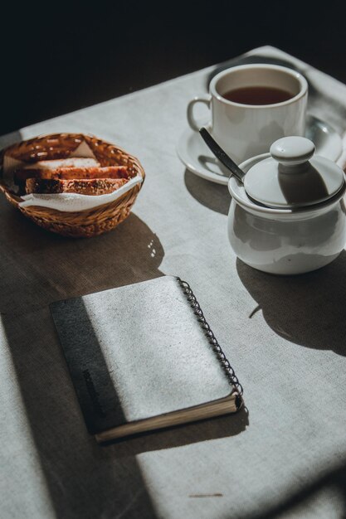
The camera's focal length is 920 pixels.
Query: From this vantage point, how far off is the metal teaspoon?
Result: approximately 31.2 inches
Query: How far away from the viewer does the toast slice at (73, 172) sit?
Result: approximately 32.5 inches
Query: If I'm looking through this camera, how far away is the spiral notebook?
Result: approximately 27.5 inches
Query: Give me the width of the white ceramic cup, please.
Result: approximately 3.3 inches
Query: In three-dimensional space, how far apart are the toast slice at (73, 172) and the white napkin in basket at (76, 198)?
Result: approximately 2.2 inches
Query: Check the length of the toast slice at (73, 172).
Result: approximately 4.0 inches
